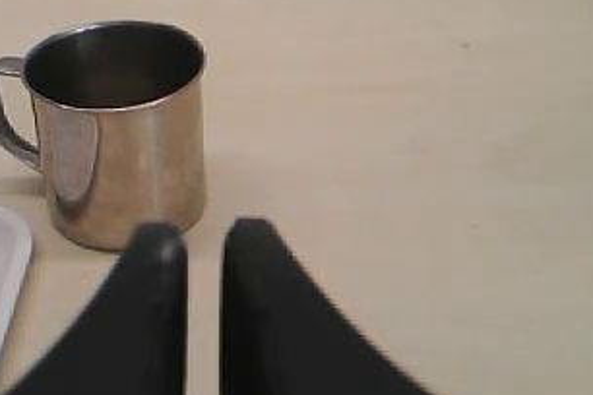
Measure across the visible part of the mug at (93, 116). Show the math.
True size ≈ 10.5 cm
Opposite edges: (93, 24), (93, 246)
Size in pixels = 246 − 24 = 222 px
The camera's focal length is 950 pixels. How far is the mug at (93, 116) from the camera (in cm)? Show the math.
Depth = focal length × true size ÷ size in pixels = 950 × 10.5 ÷ 222 = 44.9 cm
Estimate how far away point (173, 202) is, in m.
0.430
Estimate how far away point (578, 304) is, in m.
0.390
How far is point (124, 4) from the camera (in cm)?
67.0
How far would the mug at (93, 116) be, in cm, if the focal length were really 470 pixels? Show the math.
Depth = focal length × true size ÷ size in pixels = 470 × 10.5 ÷ 222 = 22.2 cm
